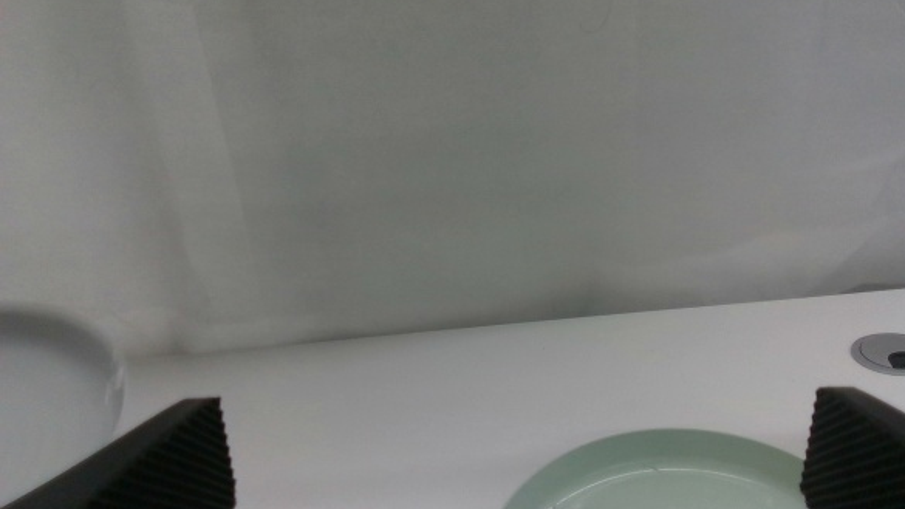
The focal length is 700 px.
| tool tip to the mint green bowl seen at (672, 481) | 0.312 m. |
